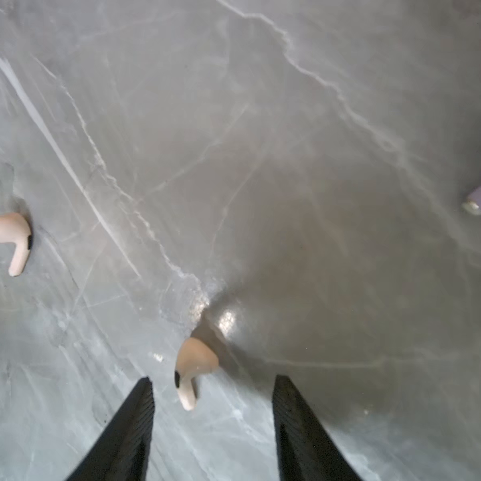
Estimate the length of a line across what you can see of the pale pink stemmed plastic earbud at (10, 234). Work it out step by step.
Actual size ≈ 2.6 cm
Edges: (1, 215), (25, 263)
Apparent size = √((25 − 1)² + (263 − 215)²) = 54 px
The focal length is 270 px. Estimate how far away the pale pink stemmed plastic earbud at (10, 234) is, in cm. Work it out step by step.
Distance = focal length × actual size / apparent size = 270 × 2.6 / 54 = 13.0 cm
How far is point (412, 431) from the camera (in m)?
0.09
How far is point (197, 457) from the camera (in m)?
0.13
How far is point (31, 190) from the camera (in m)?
0.14
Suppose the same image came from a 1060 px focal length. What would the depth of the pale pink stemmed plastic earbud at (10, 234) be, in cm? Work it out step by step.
Distance = focal length × actual size / apparent size = 1060 × 2.6 / 54 = 51.0 cm
